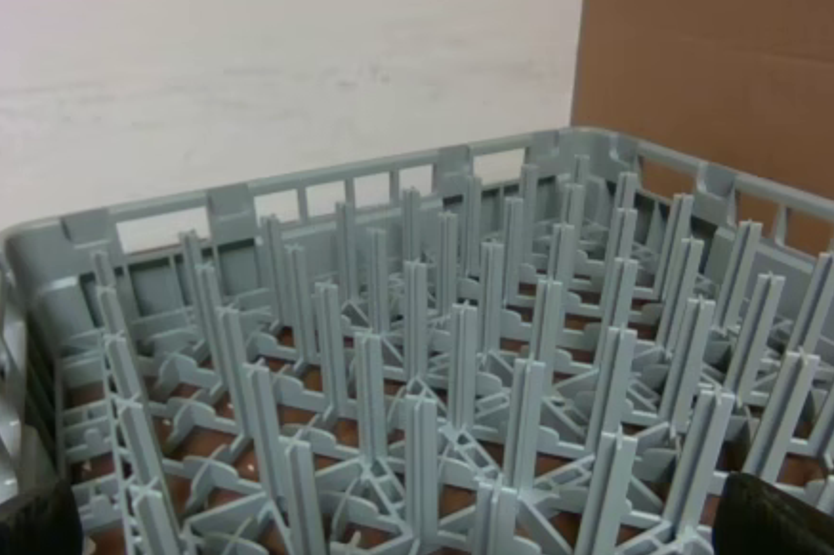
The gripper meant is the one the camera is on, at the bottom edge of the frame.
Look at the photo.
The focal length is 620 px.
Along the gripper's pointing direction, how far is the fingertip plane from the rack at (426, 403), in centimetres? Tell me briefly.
I'd say 13.0 cm.
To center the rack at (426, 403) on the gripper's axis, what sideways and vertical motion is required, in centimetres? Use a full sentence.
The gripper should go 0.9 cm to the right and 6.3 cm down.
